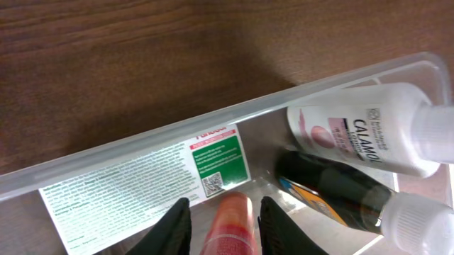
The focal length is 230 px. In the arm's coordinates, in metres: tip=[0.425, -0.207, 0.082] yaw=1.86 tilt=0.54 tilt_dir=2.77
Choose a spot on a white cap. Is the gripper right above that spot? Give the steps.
White cap: at (433, 125)
Going straight down, the gripper lands at: (194, 176)
Gap right in the image ≈ 0.105 m
Gap up in the image ≈ 0.036 m
Image right, in the arm's axes = (cos(yaw), sin(yaw)) = (cos(1.86), sin(1.86)) = (-0.285, 0.958)
Image up, in the arm's axes = (-sin(yaw), cos(yaw)) = (-0.958, -0.285)
Move = gap right × image right + gap up × image up = 0.105 × (-0.285, 0.958) + 0.036 × (-0.958, -0.285) = (-0.064, 0.090) m
Goal = tip + move = (0.425, -0.207) + (-0.064, 0.090) = (0.361, -0.117) m
Distance to move = √((-0.064)² + 0.090²) = 0.110 m
Lined up (within 0.02 m)? 0.110 ≥ 0.02, so no
